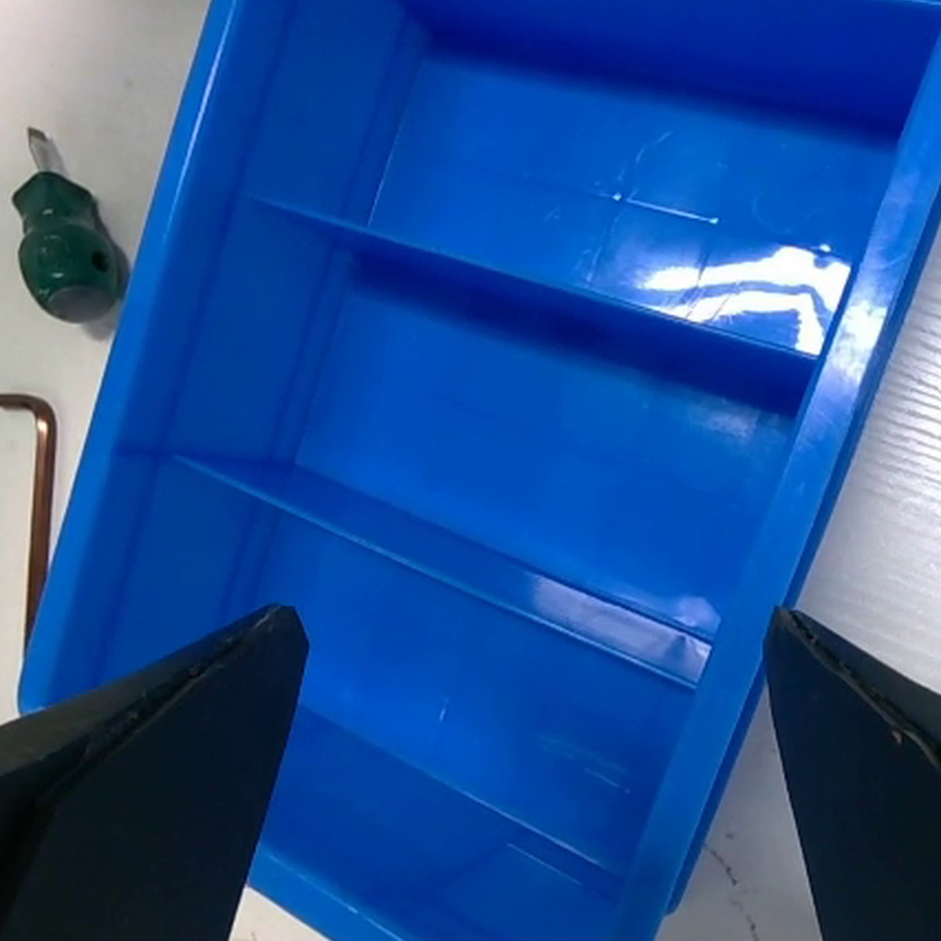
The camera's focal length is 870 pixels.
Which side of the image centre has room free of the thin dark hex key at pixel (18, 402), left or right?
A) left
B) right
B)
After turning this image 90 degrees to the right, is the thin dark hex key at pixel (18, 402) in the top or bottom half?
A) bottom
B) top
B)
